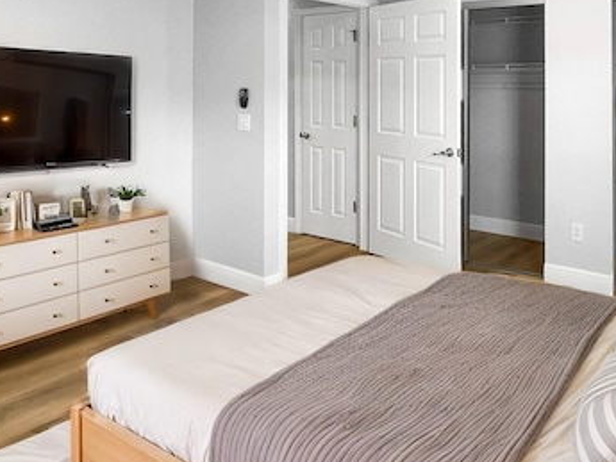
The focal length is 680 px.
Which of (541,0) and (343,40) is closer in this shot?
(541,0)

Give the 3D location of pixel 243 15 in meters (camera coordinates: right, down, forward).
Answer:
(-0.42, -1.45, 4.69)

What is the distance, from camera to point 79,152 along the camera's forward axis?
4.42 m

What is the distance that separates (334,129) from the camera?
6.17 metres

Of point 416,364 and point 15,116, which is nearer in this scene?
point 416,364

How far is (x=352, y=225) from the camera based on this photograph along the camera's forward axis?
611 cm

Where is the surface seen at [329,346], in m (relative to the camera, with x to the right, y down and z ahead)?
(0.07, 0.39, 2.24)

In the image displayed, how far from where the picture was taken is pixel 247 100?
473 centimetres

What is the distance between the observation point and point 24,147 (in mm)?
4128

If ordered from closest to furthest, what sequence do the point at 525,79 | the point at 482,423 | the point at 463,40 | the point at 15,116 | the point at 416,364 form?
the point at 482,423 < the point at 416,364 < the point at 15,116 < the point at 463,40 < the point at 525,79

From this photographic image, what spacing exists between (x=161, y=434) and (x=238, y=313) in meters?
0.70

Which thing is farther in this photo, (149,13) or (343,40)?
(343,40)

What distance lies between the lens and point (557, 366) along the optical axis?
1.99 meters

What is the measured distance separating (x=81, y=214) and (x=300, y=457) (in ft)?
10.1

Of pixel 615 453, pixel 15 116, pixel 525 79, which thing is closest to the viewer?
pixel 615 453

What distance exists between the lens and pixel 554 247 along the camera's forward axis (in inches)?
186

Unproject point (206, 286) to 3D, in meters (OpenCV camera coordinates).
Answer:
(-0.74, 0.42, 5.11)

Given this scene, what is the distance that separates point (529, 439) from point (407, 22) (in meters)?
4.05

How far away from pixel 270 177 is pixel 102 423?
2707 mm

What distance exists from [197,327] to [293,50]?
4.58m

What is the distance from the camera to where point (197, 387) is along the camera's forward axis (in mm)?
2004

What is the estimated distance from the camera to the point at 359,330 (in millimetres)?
2381

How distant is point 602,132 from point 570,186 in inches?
16.5
